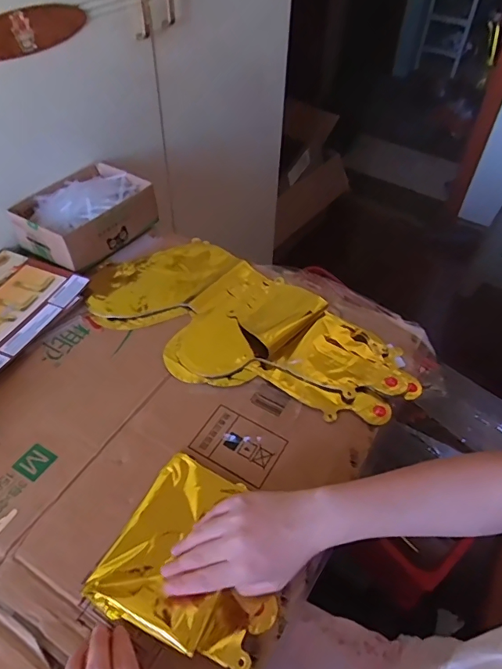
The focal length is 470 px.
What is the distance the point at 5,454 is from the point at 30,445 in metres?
0.03

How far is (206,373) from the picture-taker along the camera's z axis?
57.8 centimetres

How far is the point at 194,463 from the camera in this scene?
491 millimetres

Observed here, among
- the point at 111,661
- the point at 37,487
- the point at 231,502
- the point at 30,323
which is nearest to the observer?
the point at 111,661

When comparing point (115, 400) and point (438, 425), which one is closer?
point (115, 400)

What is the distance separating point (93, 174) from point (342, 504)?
0.67m

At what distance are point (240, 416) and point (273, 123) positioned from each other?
94.9 centimetres

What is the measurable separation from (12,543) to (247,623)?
0.23m

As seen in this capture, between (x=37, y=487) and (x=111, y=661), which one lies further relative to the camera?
(x=37, y=487)

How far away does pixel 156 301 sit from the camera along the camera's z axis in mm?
672

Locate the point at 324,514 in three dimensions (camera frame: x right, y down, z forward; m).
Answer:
(0.064, 0.155, 0.406)

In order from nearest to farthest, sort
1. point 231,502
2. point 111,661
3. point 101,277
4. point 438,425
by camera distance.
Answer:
point 111,661
point 231,502
point 101,277
point 438,425

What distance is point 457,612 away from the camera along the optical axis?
115.5 centimetres

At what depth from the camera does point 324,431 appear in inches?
21.25

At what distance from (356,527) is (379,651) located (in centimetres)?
23.3

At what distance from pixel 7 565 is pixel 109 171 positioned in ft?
1.95

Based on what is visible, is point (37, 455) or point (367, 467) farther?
point (367, 467)

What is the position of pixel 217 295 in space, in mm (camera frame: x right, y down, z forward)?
(-47, -56, 676)

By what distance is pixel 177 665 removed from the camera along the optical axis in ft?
1.25

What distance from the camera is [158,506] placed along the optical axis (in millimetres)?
466

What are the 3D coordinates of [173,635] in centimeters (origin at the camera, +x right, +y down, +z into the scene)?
(-6.3, 24.3, 38.2)

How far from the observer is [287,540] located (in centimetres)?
39.7

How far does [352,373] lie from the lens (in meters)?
0.59
